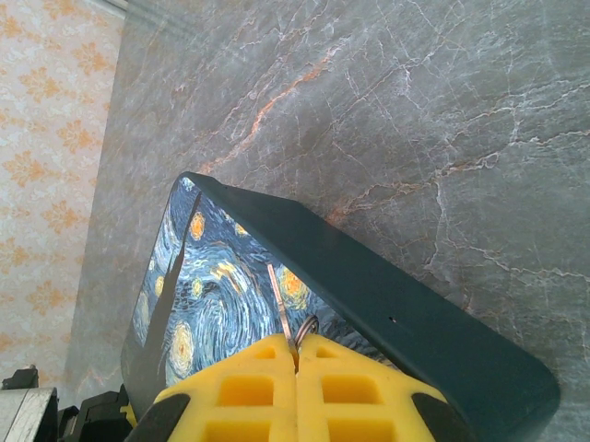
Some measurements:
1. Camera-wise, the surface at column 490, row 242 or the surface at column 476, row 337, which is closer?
The surface at column 476, row 337
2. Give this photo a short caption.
Yellow gripper above a Starry Night box
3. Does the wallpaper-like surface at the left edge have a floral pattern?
Yes, it has a pattern of orange flowers.
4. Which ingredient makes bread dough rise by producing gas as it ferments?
Yeast
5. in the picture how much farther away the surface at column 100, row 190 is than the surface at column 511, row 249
17.2 inches
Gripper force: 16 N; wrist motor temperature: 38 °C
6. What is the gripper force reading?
The gripper force reading is 16 N.
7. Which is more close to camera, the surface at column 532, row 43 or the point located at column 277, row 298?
The point located at column 277, row 298
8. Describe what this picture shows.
A yellow gripper holds a thin metallic item over a dark box printed with a Starry Night style swirling sky, on a grey marbled surface.
